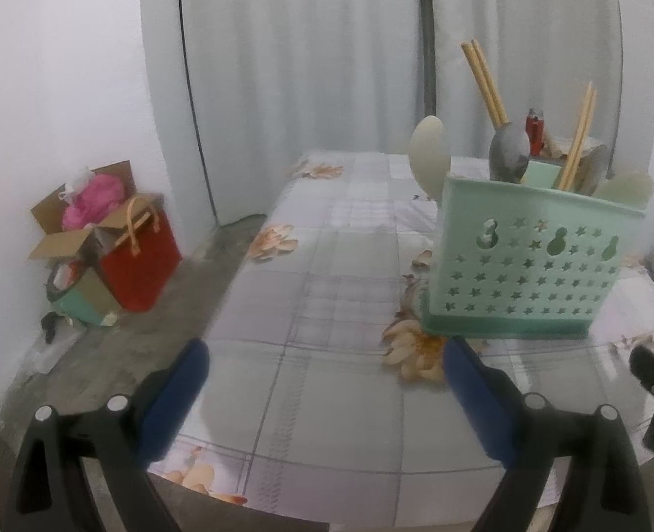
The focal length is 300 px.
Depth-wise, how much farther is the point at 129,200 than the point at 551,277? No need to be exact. 74 cm.
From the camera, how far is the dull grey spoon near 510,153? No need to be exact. 16 cm.
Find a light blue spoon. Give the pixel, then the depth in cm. Can't see any light blue spoon.
